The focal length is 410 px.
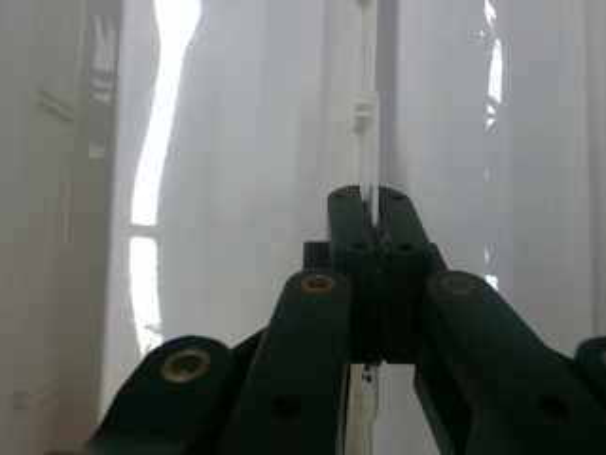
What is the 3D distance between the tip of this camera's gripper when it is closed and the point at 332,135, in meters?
0.079

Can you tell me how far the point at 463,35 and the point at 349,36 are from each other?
0.051 m

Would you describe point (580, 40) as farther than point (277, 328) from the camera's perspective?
Yes

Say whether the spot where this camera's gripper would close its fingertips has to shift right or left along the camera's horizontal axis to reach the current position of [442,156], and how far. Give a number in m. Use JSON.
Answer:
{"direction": "right", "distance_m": 0.047}

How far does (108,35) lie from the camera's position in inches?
7.28

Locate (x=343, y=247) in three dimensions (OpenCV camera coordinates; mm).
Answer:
(9, 4, 87)

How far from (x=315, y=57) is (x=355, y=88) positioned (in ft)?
0.073

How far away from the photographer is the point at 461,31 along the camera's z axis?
0.586ft

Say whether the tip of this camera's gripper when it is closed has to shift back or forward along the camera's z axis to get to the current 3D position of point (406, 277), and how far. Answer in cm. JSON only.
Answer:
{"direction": "back", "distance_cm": 2.3}

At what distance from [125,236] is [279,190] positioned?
0.068 meters

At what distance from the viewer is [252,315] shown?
0.571 feet

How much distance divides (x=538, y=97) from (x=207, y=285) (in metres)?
0.167

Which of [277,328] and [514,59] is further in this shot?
[514,59]

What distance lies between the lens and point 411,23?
0.179 meters

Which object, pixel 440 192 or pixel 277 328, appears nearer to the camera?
pixel 277 328

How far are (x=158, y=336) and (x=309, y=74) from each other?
129mm

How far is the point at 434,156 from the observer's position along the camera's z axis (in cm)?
17.5

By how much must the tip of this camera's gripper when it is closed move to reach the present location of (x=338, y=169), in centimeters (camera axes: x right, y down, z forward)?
(0.1, -2.0, 6.9)

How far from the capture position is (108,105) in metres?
0.184

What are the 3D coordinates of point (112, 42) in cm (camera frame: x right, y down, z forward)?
(-8.2, -8.0, 18.6)

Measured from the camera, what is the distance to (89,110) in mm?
180

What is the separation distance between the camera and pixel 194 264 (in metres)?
0.178

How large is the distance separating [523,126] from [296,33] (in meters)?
0.109

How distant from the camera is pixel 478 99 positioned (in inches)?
6.93

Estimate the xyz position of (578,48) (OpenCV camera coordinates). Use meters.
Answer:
(0.125, -0.081, 0.175)
